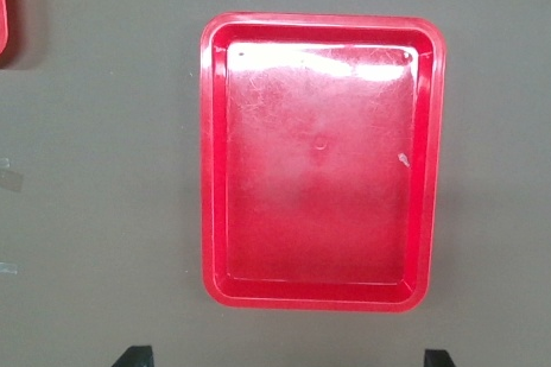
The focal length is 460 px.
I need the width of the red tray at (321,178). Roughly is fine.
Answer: 263 mm.
